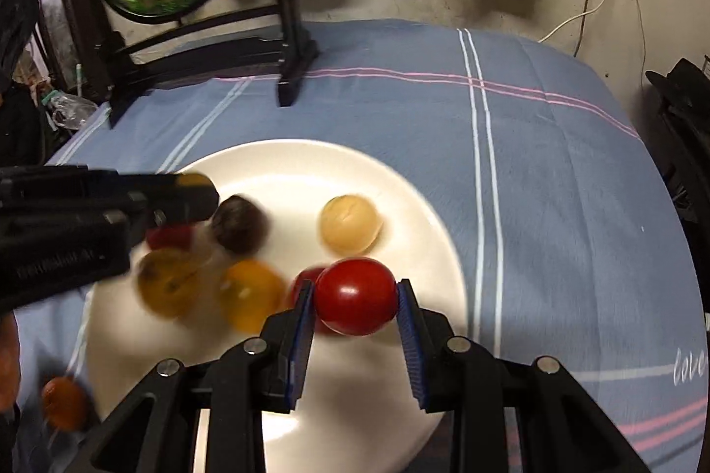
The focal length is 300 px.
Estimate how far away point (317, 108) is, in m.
0.312
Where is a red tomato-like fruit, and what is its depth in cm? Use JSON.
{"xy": [355, 297], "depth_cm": 10.6}
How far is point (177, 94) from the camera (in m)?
0.387
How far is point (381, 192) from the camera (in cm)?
20.0
